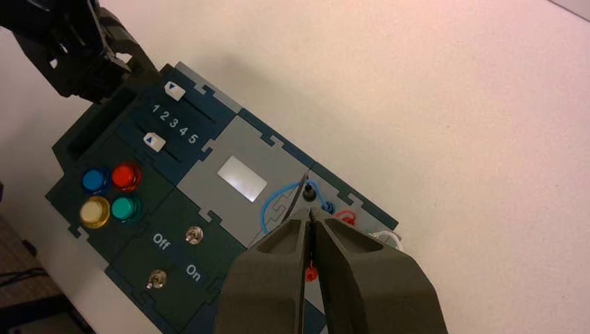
the top slider at (174, 90) depth value = 0.318m.
the spot at (304, 95) depth value = 0.409m.
the spot at (147, 132) depth value = 0.321m.
the spot at (250, 168) depth value = 0.303m.
the spot at (38, 309) depth value = 0.503m.
the spot at (322, 179) depth value = 0.292m.
camera range to the spot at (324, 76) = 0.413m.
the spot at (194, 40) distance to camera = 0.446m.
